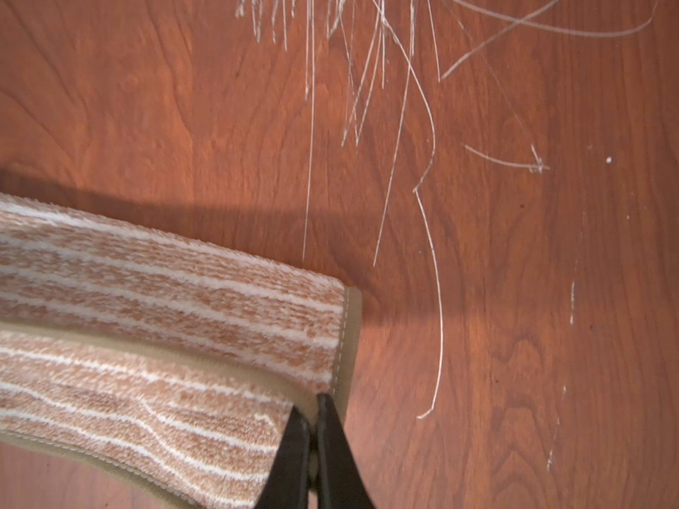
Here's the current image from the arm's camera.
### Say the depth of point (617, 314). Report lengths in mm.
165 mm

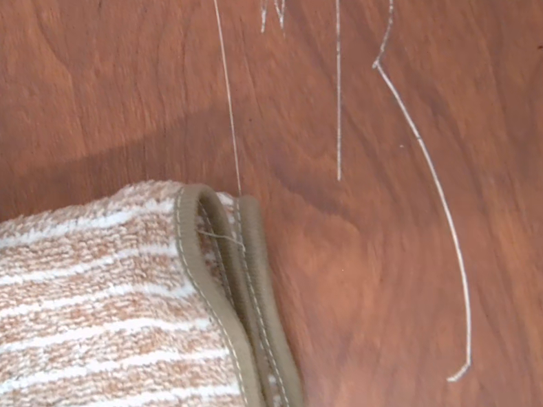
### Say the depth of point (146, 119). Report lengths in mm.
190 mm

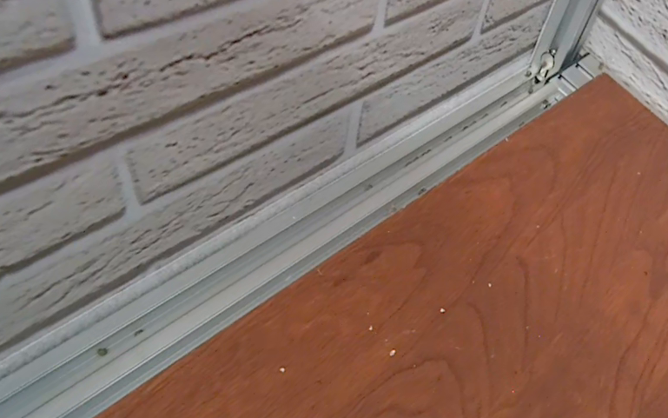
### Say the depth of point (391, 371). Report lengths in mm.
308 mm

